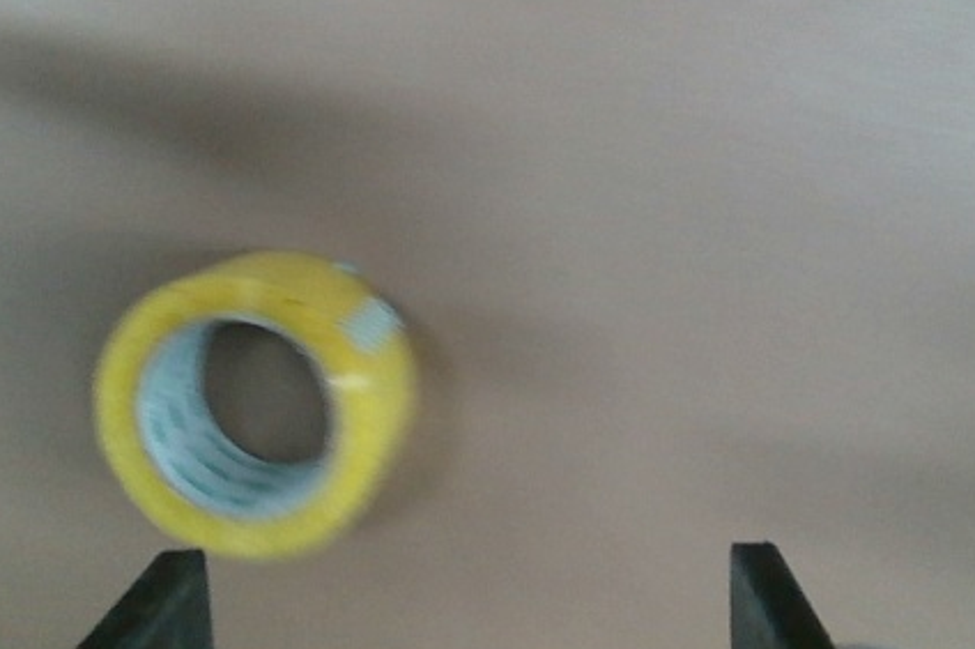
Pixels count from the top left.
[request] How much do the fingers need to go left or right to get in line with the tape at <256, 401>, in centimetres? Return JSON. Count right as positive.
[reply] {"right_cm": -10}
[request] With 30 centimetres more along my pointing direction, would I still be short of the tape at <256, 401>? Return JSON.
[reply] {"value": false}
